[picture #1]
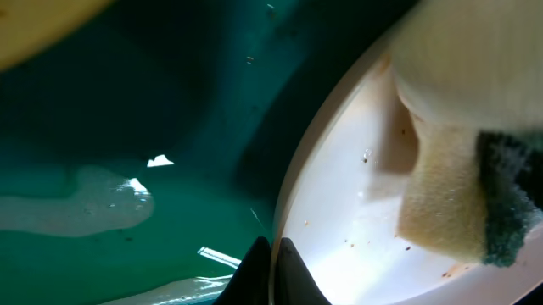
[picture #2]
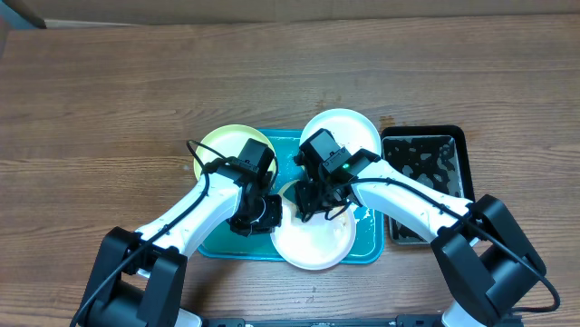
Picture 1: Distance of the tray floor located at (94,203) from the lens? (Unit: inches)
3.6 in.
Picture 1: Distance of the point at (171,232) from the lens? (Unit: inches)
4.2 in.
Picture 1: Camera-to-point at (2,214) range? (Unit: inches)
3.3 in.
